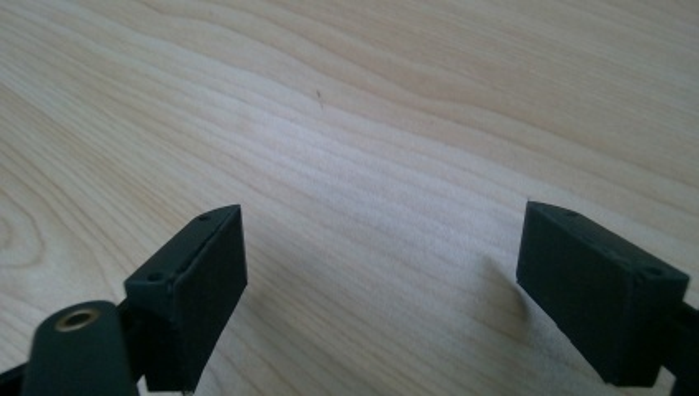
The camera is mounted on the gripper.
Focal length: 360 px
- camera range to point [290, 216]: 11.8 cm.
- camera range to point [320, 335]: 10.1 cm.
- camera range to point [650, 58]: 14.9 cm.
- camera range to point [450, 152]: 12.9 cm.
